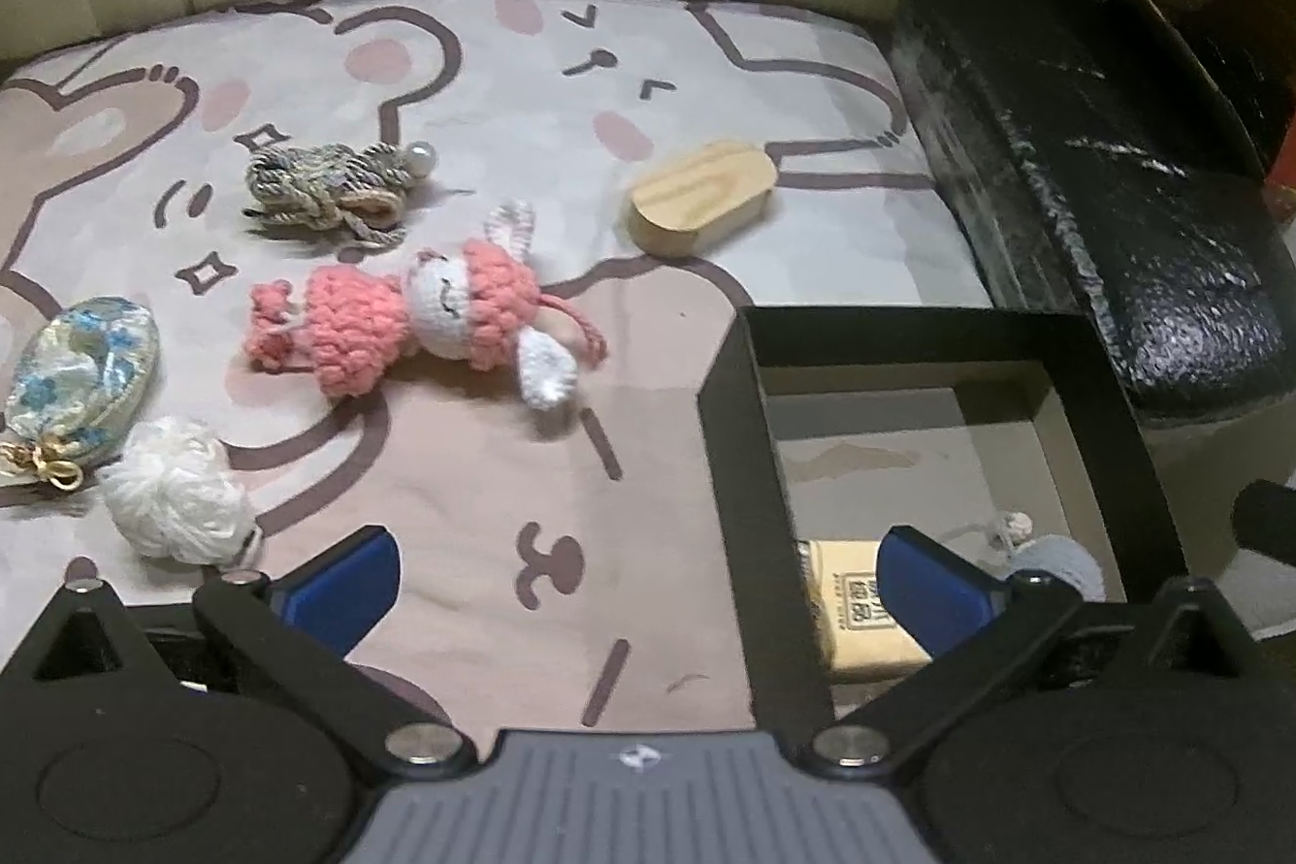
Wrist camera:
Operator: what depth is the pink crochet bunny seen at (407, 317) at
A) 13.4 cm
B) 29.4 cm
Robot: B
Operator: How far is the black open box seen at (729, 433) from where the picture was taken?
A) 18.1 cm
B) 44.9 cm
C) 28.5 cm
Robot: C
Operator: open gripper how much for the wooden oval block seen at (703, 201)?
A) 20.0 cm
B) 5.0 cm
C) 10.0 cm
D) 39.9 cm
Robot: B
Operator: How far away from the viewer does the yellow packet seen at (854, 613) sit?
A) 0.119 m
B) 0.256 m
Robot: B
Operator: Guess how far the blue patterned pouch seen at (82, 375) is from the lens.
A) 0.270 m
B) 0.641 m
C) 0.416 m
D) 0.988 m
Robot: A
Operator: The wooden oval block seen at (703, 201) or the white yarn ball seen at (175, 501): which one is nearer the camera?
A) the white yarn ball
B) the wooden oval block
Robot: A
